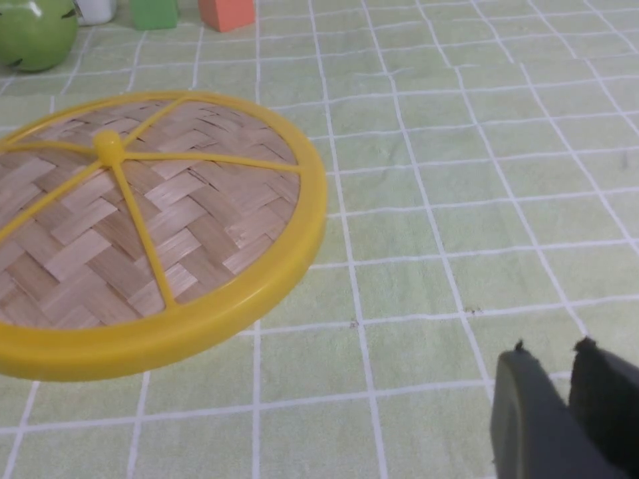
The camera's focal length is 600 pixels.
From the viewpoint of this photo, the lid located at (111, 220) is 30.2 cm away.
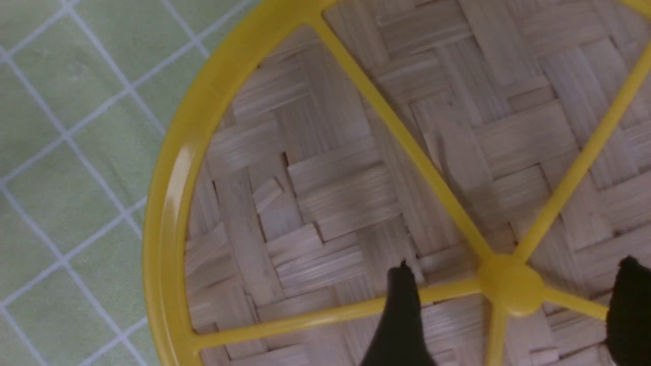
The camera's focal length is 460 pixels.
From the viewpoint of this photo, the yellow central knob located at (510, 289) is 15.9 cm away.
